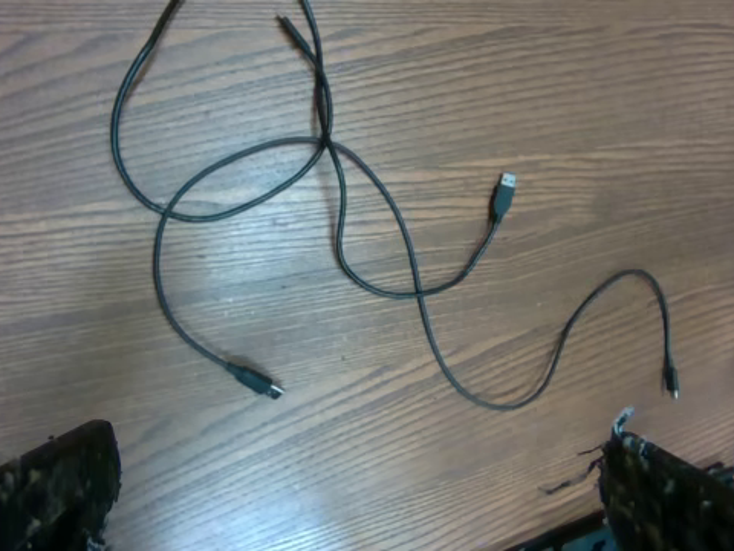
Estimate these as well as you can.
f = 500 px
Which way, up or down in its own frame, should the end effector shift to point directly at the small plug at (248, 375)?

down

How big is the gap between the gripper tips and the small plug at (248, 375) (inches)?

12.1 inches

